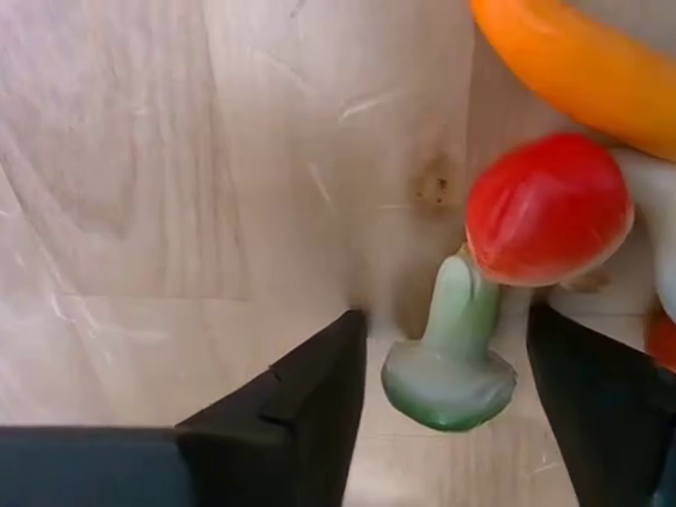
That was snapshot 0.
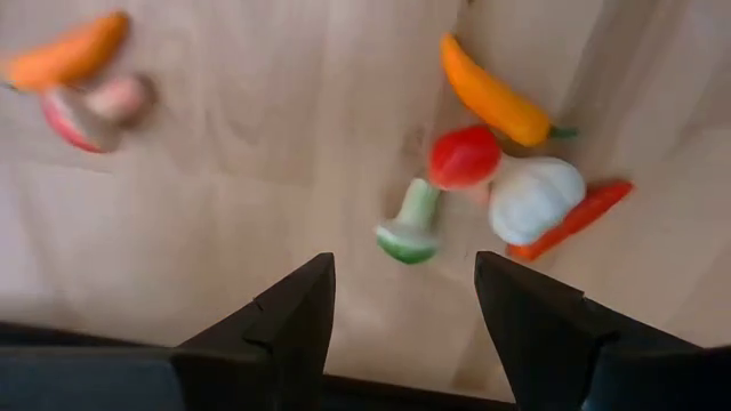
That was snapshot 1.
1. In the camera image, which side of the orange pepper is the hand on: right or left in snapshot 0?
left
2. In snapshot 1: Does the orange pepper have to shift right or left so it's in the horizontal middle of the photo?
left
